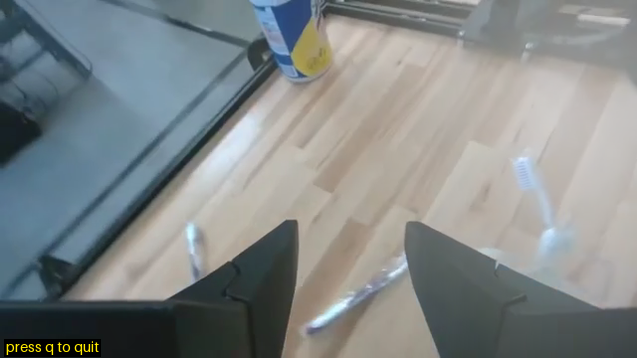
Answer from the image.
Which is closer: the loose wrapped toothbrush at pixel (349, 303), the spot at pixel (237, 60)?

the loose wrapped toothbrush at pixel (349, 303)

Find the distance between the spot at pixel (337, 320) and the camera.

39.3 centimeters

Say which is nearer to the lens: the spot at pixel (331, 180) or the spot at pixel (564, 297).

the spot at pixel (564, 297)

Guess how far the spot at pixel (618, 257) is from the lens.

35.4 centimeters

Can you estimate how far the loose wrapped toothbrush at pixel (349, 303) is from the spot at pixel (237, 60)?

211.7 centimeters

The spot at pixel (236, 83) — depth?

204.6 centimeters

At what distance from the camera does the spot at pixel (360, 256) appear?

42.7 centimeters

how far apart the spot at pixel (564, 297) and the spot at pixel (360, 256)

37.6 centimeters

